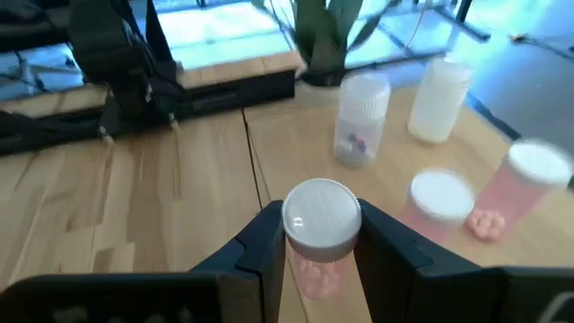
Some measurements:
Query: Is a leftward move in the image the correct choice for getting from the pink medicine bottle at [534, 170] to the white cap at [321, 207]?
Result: yes
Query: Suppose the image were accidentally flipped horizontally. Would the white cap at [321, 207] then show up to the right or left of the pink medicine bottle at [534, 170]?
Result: right
